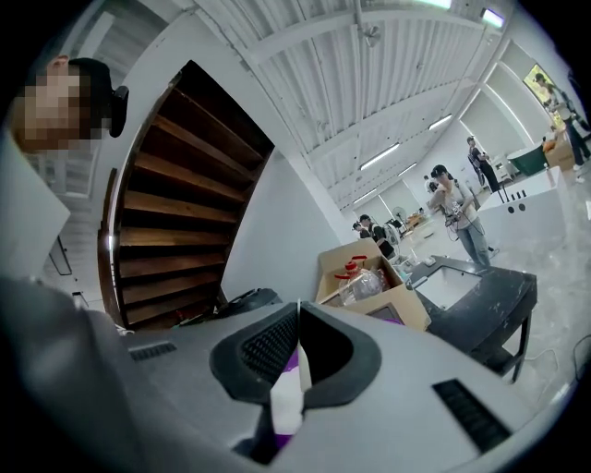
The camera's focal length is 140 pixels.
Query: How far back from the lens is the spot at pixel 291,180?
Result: Approximately 1.55 m.
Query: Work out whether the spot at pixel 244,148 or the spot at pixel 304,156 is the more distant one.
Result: the spot at pixel 304,156
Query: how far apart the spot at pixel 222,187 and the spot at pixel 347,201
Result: Somewhere around 4.22 m.
